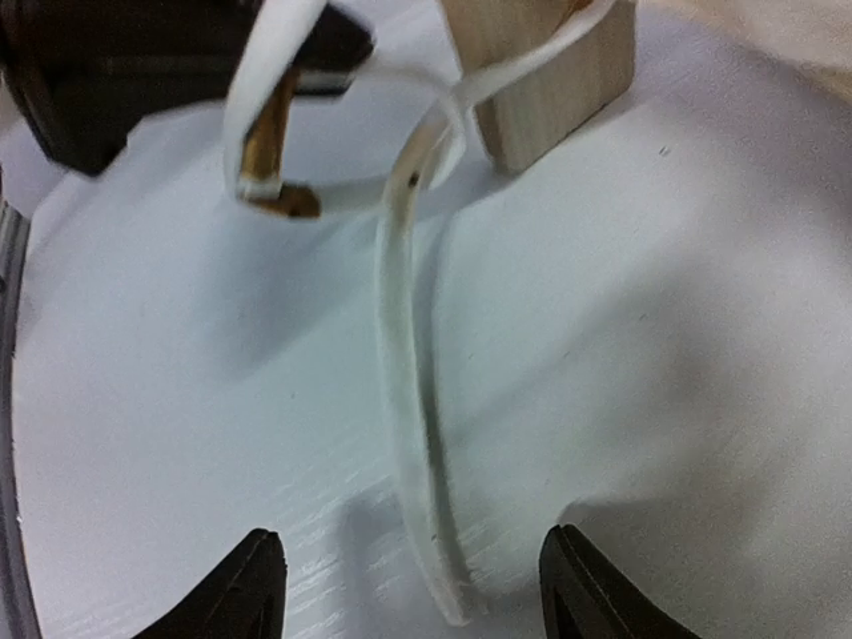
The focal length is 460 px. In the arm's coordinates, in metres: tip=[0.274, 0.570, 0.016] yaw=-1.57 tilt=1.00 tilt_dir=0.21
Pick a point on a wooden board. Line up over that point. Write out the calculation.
Wooden board: at (539, 109)
Going straight down, the gripper lands at: (433, 553)
Error right in the picture ≈ 0.047 m
Error up in the picture ≈ 0.125 m
Picture right, in the arm's axes = (cos(yaw), sin(yaw)) = (cos(-1.57), sin(-1.57)) = (0.001, -1.000)
Picture up, in the arm's axes = (-sin(yaw), cos(yaw)) = (1.000, 0.001)
Move = error right × picture right + error up × picture up = 0.047 × (0.001, -1.000) + 0.125 × (1.000, 0.001) = (0.125, -0.047) m
Target = tip + move = (0.274, 0.570) + (0.125, -0.047) = (0.399, 0.523) m
Distance to move = √(0.125² + (-0.047)²) = 0.134 m
Lined up to begin with (within 0.02 m)? 0.134 ≥ 0.02, so no
